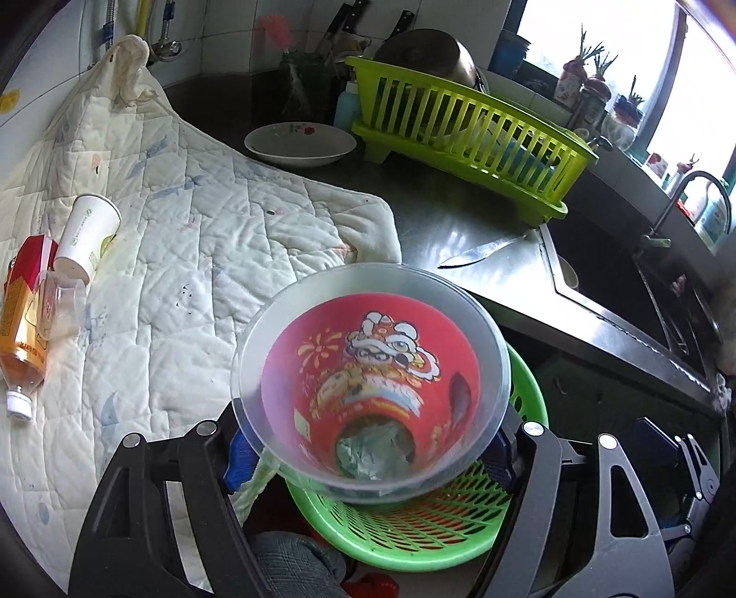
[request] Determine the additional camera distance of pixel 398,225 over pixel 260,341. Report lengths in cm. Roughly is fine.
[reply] 25 cm
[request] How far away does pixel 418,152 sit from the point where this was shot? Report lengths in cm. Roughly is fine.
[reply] 40 cm
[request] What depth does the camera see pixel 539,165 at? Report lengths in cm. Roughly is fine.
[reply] 35 cm
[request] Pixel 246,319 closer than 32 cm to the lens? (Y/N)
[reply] Y
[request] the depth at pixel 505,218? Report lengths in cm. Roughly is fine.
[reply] 43 cm
